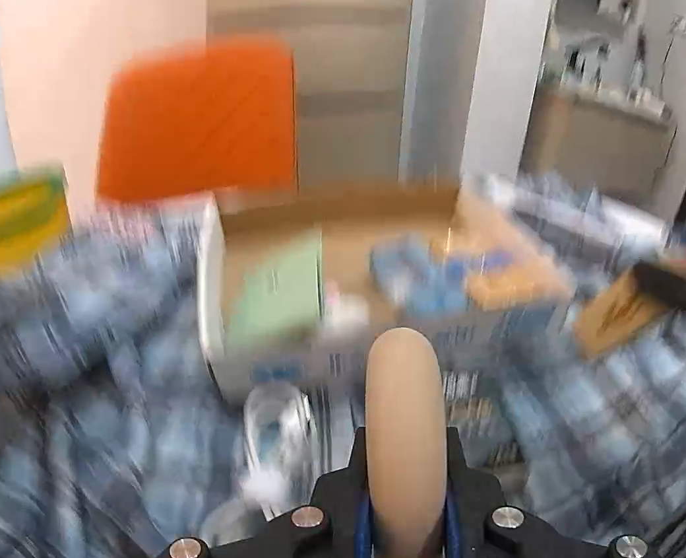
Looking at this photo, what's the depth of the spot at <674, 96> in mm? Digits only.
1335
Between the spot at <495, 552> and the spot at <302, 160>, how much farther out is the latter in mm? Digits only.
1030
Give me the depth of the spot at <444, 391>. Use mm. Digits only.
200
